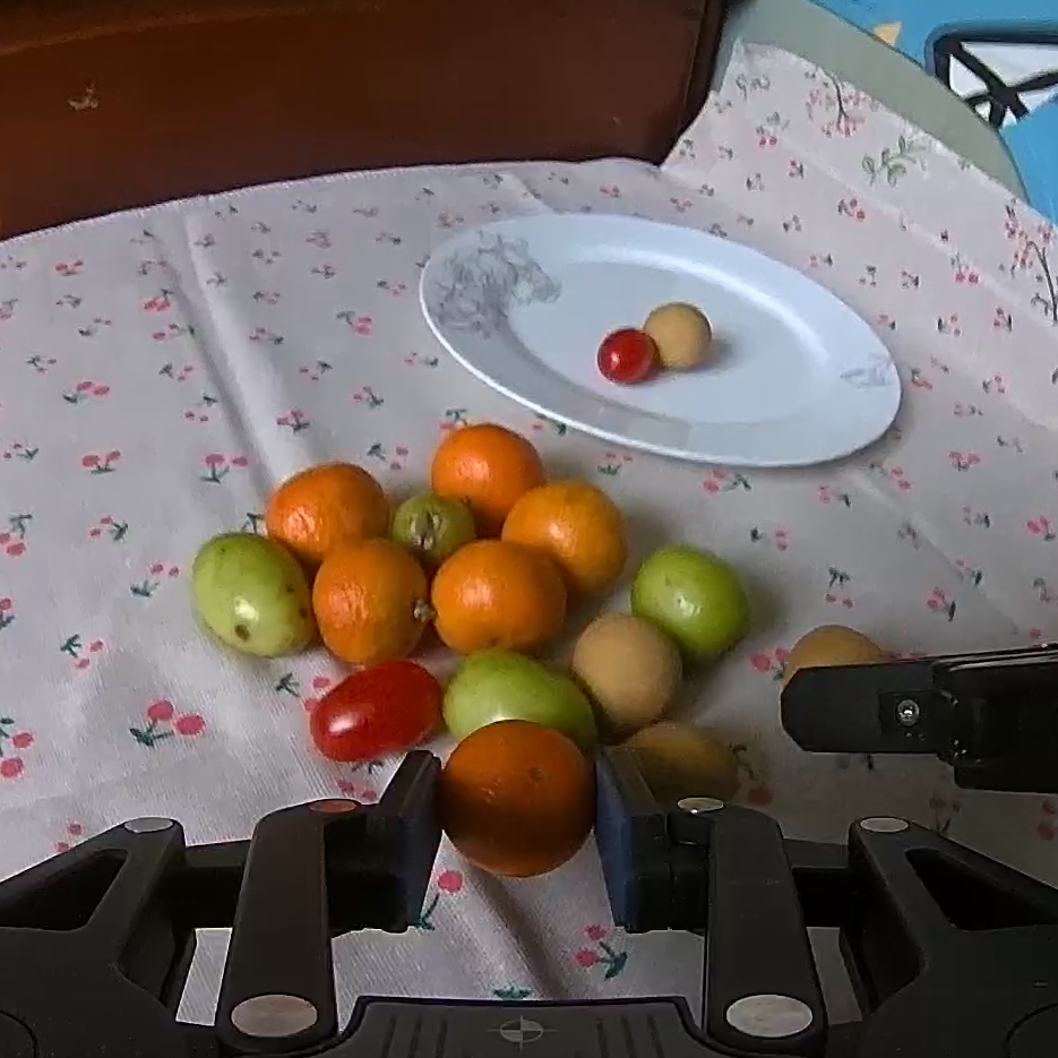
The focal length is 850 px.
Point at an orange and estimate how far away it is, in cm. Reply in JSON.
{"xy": [516, 784], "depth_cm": 13.5}
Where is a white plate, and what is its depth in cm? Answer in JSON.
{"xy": [762, 416], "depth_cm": 30.8}
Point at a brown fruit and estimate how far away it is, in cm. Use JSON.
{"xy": [679, 336], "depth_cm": 31.2}
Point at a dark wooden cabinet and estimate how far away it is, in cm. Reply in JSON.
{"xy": [320, 67], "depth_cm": 38.0}
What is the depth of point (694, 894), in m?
0.10
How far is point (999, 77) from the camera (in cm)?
31.8
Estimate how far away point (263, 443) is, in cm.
27.1
